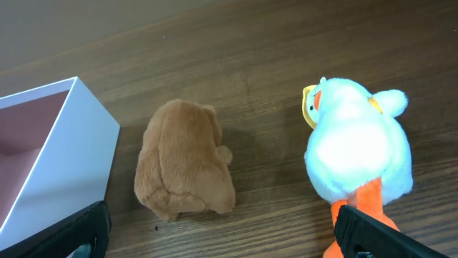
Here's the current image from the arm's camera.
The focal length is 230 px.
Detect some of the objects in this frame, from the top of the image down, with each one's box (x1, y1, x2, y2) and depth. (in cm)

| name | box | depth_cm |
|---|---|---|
| white box | [0, 77, 120, 250] | 20.5 |
| brown plush toy | [135, 100, 235, 221] | 17.9 |

